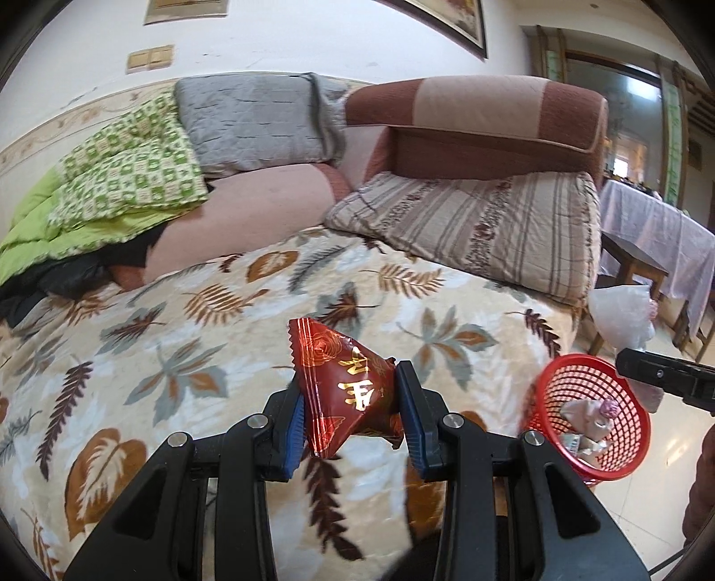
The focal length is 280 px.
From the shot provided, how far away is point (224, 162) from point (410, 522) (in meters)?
0.88

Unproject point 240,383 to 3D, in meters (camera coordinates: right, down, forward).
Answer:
(-0.141, 0.105, 0.304)

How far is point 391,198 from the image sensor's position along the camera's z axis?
2.567 feet

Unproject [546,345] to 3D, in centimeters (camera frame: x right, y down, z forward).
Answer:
(30.6, 7.7, 36.1)

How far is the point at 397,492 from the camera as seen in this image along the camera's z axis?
0.20 metres

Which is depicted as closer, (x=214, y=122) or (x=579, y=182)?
(x=579, y=182)

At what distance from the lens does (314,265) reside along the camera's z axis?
59.6 cm

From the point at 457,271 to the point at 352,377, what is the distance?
53.0 centimetres

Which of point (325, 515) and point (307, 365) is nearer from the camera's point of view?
point (307, 365)

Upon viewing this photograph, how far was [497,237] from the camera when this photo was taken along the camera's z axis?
1.773 ft

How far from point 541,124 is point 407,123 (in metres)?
0.46

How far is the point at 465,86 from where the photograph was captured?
581mm

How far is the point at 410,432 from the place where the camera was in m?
0.08

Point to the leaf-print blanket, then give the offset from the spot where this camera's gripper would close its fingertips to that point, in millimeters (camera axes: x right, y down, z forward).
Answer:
(188, 340), offset (-257, 30, 231)

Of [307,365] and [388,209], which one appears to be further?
[388,209]

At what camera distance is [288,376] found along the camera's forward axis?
1.047 ft

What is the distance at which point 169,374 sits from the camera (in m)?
0.30

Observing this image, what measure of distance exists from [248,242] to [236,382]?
1.639ft
